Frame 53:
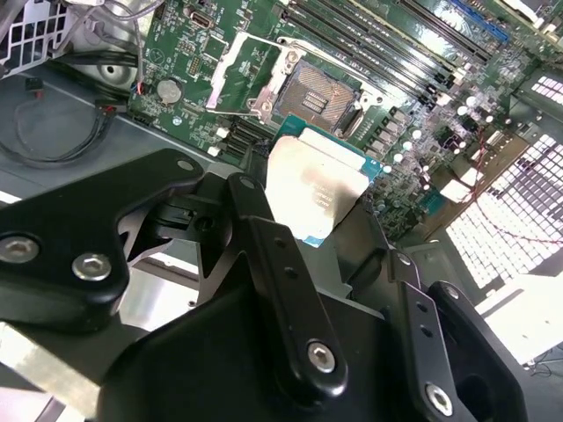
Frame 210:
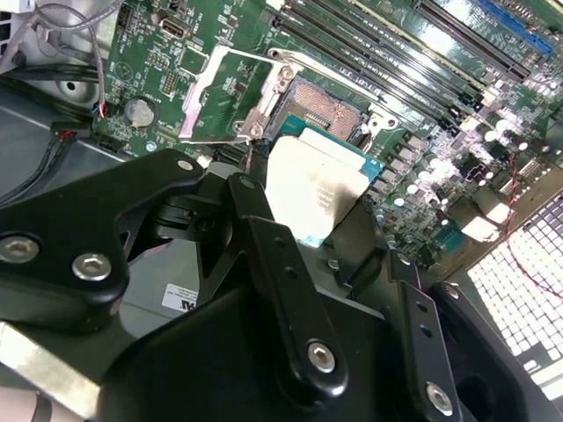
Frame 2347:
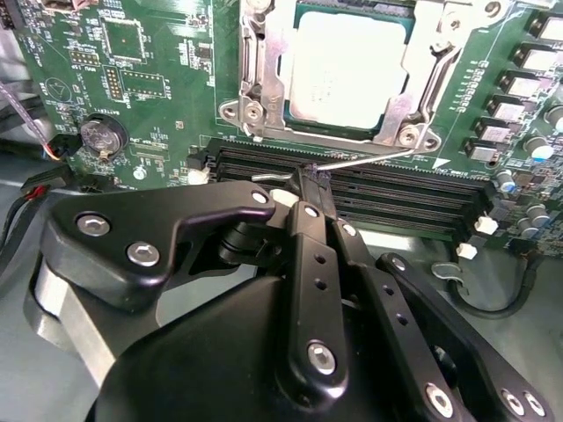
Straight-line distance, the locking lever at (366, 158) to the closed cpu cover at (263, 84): 6.0 centimetres.
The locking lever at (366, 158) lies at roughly 16.7 centimetres from the camera.
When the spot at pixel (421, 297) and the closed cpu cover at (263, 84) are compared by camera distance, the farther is the closed cpu cover at (263, 84).
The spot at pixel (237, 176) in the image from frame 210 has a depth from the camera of 12.0 centimetres.
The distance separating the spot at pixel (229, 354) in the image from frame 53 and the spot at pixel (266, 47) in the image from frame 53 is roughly 26.2 centimetres.
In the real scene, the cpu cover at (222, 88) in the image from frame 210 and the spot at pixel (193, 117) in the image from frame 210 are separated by 5.0 centimetres, point to point.
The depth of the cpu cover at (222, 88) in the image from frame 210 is 23.8 centimetres.
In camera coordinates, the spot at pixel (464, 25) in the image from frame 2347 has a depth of 12.1 centimetres.
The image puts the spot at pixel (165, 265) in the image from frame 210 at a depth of 21.3 centimetres.
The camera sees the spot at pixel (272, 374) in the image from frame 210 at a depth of 6.4 centimetres.
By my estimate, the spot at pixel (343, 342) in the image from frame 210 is 8.0 centimetres from the camera.
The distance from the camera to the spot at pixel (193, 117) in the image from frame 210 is 19.9 centimetres.
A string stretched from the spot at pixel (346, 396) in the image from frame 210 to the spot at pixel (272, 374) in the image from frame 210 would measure 1.6 centimetres.
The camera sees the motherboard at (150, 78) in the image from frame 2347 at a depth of 15.6 centimetres.
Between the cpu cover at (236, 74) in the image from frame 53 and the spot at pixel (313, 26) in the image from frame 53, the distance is 7.2 centimetres.
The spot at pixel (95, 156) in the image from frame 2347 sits 19.2 centimetres from the camera.
